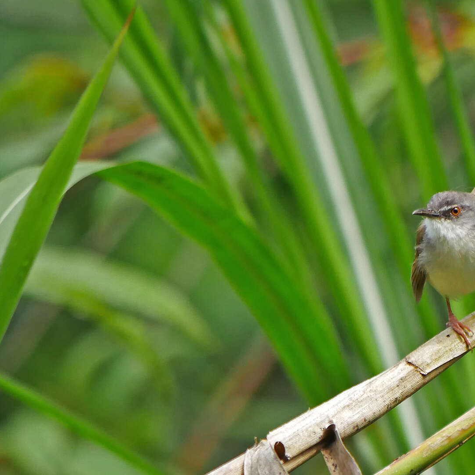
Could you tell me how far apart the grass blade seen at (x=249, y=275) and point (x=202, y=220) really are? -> 1.3 inches
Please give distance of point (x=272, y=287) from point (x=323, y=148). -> 4.4 inches
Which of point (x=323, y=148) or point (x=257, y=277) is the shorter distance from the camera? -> Point (x=257, y=277)
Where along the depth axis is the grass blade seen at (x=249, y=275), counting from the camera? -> 14.0 inches
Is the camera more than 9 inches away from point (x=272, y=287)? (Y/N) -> Y
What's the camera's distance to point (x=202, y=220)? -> 13.5 inches
